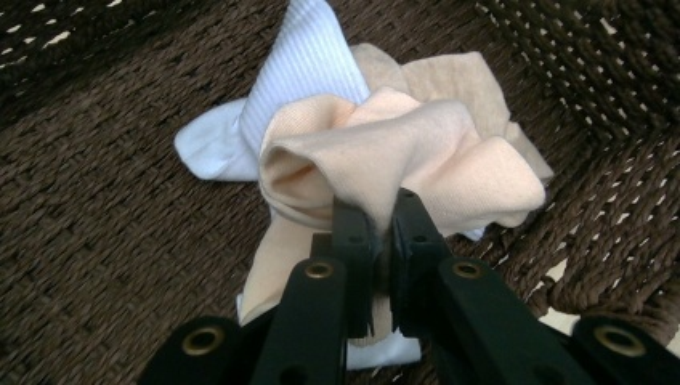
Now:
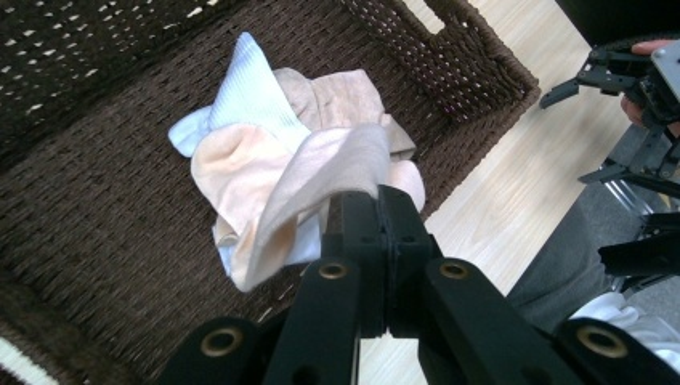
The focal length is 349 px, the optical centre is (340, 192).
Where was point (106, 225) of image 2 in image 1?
[58, 288]
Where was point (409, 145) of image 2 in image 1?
[546, 172]
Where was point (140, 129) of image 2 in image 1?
[131, 130]
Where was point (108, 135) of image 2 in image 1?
[78, 139]
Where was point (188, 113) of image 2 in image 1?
[208, 108]
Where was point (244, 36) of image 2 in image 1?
out of view
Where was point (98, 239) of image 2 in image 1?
[44, 314]
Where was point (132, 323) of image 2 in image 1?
out of view
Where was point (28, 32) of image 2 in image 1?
out of view
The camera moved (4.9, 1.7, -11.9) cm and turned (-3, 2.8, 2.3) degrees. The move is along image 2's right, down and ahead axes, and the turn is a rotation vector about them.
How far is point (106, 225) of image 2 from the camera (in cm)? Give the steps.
Match in image 1: (58, 288)
Lens distortion: small
Without the rotation = (58, 288) rotated by (3, -2.8, -2.3) degrees = (37, 284)
Parallax in x = 37 − 106 = -69 px
Pixels from centre = 37 − 340 = -303 px
Depth = (focal length × move right − pixels from centre × move ahead) ÷ parallax = (349 × 4.9 − (-303) × (-11.9)) ÷ (-69) = (1710.1 − 3605.7) ÷ (-69) = -1895.6 ÷ (-69) = 27.5 cm
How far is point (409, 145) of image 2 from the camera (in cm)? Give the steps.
Match in image 1: (546, 172)
Lens distortion: small
Without the rotation = (546, 172) rotated by (3, -2.8, -2.3) degrees = (523, 147)
Parallax in x = 523 − 409 = 114 px
Pixels from centre = 523 − 340 = 183 px
Depth = (focal length × move right − pixels from centre × move ahead) ÷ parallax = (349 × 4.9 − 183 × (-11.9)) ÷ 114 = (1710.1 − (-2177.7)) ÷ 114 = 3887.8 ÷ 114 = 34.1 cm
